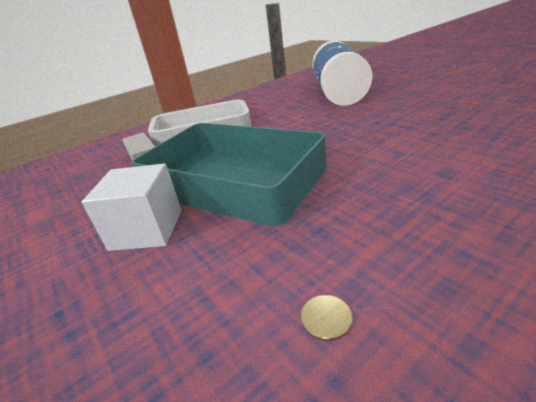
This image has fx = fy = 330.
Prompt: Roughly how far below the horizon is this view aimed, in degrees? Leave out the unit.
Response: 33

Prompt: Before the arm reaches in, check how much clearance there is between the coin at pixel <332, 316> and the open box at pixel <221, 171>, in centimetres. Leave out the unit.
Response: 7

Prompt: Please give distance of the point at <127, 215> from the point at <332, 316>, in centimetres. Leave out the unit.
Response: 14

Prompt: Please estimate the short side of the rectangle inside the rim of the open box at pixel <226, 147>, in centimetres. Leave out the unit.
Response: 9

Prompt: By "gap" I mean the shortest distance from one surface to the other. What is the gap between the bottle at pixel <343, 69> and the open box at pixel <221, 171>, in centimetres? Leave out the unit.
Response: 14

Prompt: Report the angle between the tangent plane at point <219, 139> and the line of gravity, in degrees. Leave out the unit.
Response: 0

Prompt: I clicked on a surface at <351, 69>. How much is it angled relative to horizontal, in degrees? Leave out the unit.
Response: 90

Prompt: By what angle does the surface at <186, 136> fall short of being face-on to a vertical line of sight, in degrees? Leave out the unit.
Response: 90

